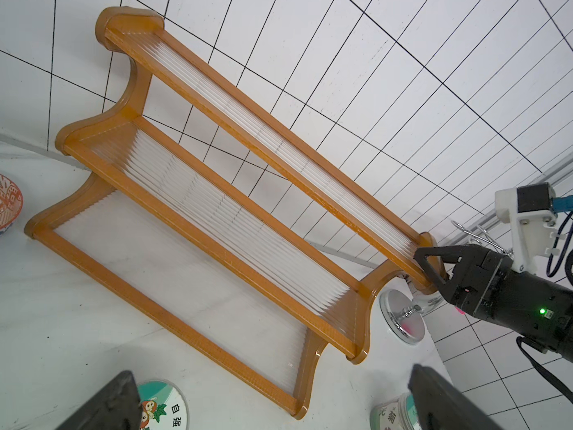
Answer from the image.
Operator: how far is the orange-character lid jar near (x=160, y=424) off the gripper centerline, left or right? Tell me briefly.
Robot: It's 112 mm to the left.
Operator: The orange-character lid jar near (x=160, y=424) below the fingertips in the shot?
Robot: Yes.
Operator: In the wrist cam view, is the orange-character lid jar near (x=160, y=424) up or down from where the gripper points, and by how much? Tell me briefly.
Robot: The orange-character lid jar near (x=160, y=424) is 215 mm down.
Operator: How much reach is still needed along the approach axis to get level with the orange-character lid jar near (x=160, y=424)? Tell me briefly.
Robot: That'd be 105 mm.
